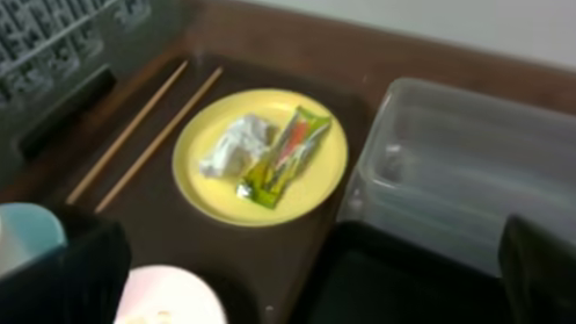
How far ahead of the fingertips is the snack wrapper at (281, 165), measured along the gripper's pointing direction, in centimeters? The snack wrapper at (281, 165): 26.4cm.
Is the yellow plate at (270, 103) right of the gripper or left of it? Left, no doubt.
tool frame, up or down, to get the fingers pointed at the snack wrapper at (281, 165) In the gripper's own frame, pointing straight at the snack wrapper at (281, 165) requires the gripper to move down.
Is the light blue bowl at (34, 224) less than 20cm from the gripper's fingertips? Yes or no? No
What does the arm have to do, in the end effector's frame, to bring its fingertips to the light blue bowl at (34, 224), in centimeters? It's 23.4cm left, 14.7cm down and 17.7cm forward in the gripper's frame.
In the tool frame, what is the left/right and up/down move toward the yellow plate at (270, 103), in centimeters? The in-plane displacement from the gripper axis to the yellow plate at (270, 103) amounts to 4.8cm left and 11.3cm down.
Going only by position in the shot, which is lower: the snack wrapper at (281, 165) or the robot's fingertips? The robot's fingertips are lower in the shot.
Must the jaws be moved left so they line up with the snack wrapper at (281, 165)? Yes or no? Yes
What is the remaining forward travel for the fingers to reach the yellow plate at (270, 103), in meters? About 0.359m.
